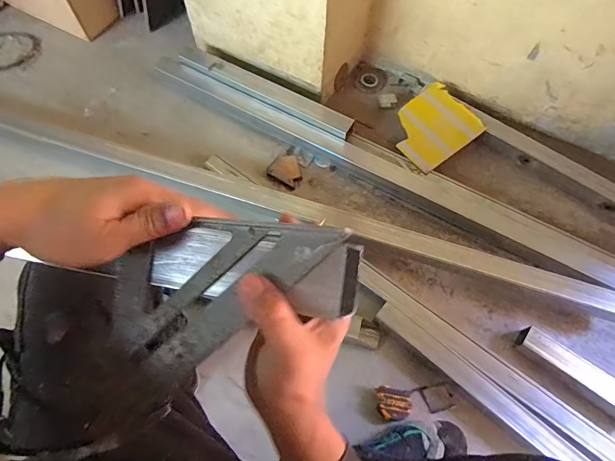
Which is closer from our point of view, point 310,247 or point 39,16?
point 310,247

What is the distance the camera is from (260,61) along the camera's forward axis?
111.3cm

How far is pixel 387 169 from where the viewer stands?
3.406ft

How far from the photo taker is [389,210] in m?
1.031

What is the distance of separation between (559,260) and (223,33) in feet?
3.321

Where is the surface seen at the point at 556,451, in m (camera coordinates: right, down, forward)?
(0.453, 0.402, 0.739)

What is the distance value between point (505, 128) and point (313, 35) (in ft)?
1.883

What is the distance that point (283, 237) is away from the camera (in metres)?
0.272

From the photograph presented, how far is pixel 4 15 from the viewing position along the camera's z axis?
126.1cm

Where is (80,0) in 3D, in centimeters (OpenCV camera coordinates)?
(-62.9, -64.0, 113.2)

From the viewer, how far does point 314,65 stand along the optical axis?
3.315 ft

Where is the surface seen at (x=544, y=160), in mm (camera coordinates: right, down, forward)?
(610, -180, 1045)

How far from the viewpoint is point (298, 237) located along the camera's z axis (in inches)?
10.56

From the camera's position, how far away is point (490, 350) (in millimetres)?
869

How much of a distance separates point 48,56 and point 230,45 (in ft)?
1.814

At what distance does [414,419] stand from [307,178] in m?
0.603

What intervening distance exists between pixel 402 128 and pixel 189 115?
584 millimetres

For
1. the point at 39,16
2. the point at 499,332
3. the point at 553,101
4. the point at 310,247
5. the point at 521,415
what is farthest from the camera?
the point at 39,16

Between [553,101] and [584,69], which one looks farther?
[553,101]

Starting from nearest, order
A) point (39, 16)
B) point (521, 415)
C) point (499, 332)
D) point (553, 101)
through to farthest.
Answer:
point (521, 415) < point (499, 332) < point (553, 101) < point (39, 16)

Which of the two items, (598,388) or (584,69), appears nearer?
(598,388)

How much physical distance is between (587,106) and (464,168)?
0.315m

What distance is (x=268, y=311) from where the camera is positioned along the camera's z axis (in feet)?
0.834
